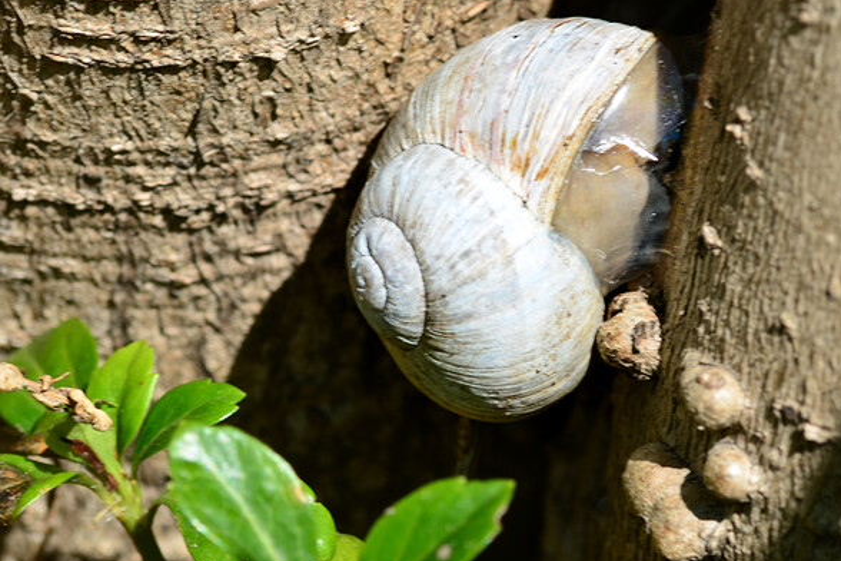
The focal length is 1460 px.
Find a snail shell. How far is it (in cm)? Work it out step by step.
Pixel: (514, 211)
Edge pixels: (428, 394), (602, 22)
Apparent size = √((602 − 428)² + (394 − 22)²) = 411 px
Real size ≈ 4.0 cm
Distance = focal length × real size ÷ apparent size = 1460 × 4.0 ÷ 411 = 14.2 cm
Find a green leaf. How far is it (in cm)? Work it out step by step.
Pixel: (117, 404)
Edge pixels: (89, 470), (142, 342)
Apparent size = √((142 − 89)² + (470 − 342)²) = 139 px
Real size ≈ 1.3 cm
Distance = focal length × real size ÷ apparent size = 1460 × 1.3 ÷ 139 = 13.7 cm
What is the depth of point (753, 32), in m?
0.120
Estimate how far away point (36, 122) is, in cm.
14.5
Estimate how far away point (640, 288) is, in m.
0.143
